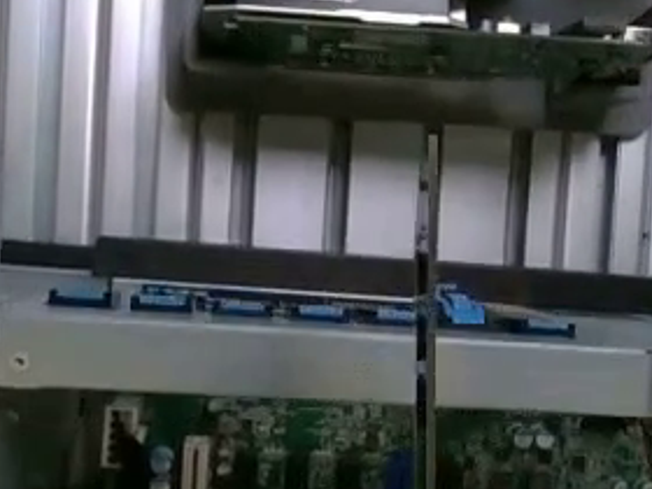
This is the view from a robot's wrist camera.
Given pixel 497,392 and pixel 604,438, return the one farther from the camera.
Pixel 604,438

Estimate how far from the lens pixel 534,254 is.
39.8 cm

Estimate how far from the lens pixel 238,3 is.
30.8 cm

Compare pixel 89,369 with pixel 329,275: which one is closer to the camera?
Pixel 89,369

Along the viewing direction, how far away is pixel 5,217?
37.3 cm

Give an estimate of the distance between pixel 497,392 and pixel 89,369.
9.6 cm

Roughly how far is pixel 604,438 from pixel 534,254 in the actual scene?
8.4 cm

